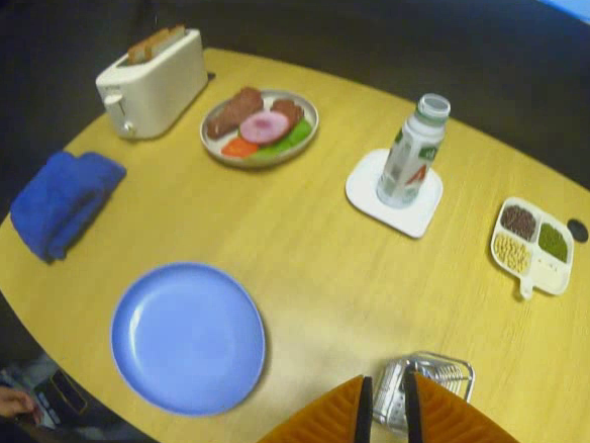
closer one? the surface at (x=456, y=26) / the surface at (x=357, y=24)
surface at (x=456, y=26)

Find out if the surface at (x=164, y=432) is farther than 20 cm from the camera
yes

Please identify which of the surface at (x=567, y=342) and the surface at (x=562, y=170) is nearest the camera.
surface at (x=567, y=342)

